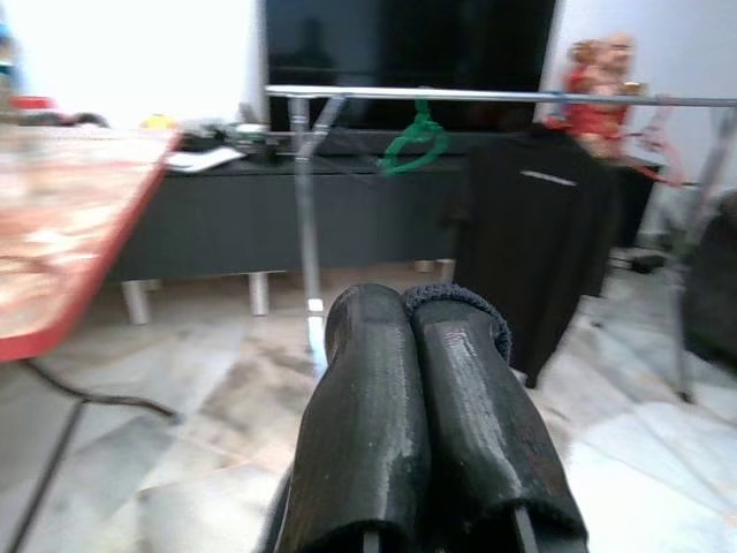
Prompt: Which is at less depth: the spot at pixel 120,224 or the spot at pixel 221,455? Tell me briefly.
Response: I'd say the spot at pixel 120,224.

Prompt: Let me know the depth of the spot at pixel 214,422. In mm, please. Tell me briefly.
Response: About 1212 mm.

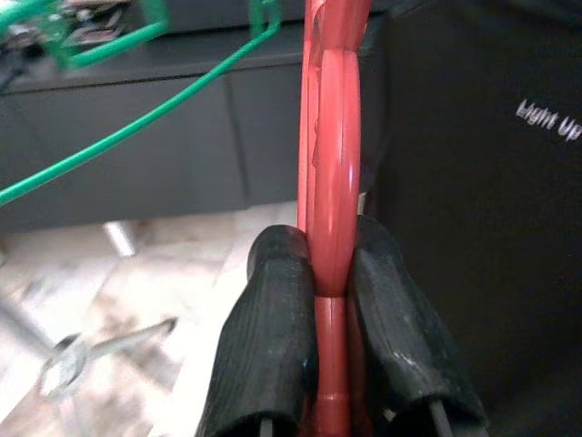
Prompt: Which is at less depth: the spot at pixel 84,216 or the spot at pixel 134,290? Tell me briefly.
Response: I'd say the spot at pixel 84,216.

Prompt: Let me know the depth of the spot at pixel 337,145. In mm, please. Tell me briefly.
Response: About 74 mm.

